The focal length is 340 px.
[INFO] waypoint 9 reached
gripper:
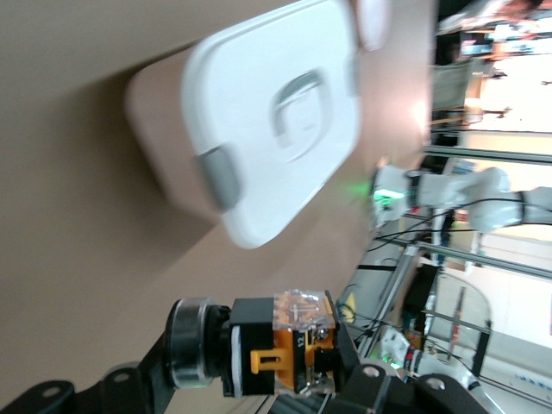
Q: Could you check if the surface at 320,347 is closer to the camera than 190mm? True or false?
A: True.
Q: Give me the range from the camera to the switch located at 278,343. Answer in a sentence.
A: From where the picture was taken, the switch located at 278,343 is about 126mm away.
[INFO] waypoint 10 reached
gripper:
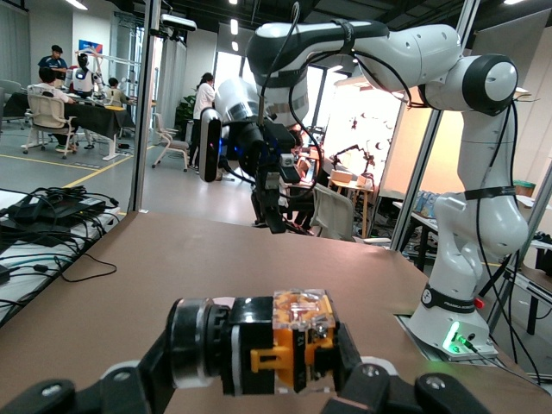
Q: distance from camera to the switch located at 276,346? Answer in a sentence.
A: The camera sees the switch located at 276,346 at a depth of 126mm.
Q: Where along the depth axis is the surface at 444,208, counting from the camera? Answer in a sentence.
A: The distance from the camera to the surface at 444,208 is 861mm.
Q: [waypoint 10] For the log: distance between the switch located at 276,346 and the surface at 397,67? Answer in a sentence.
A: The switch located at 276,346 and the surface at 397,67 are 617mm apart.
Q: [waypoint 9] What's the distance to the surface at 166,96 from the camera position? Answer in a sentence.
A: The surface at 166,96 appears at a camera distance of 299mm.
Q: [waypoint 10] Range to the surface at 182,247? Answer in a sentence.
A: From the lens, the surface at 182,247 is about 1183mm away.
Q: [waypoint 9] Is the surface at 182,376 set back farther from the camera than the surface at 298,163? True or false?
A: False.
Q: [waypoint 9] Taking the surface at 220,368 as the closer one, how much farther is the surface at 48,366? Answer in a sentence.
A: Along the optical axis, the surface at 48,366 is offset behind the surface at 220,368 by 245mm.
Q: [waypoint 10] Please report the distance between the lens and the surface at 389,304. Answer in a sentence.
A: As far as I can tell, the surface at 389,304 is 1067mm from the camera.
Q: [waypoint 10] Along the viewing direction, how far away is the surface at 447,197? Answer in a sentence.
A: The estimated depth of the surface at 447,197 from the camera is 870mm.
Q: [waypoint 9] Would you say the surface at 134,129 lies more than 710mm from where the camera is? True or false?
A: False.
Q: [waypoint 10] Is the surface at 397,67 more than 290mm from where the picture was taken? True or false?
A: True.
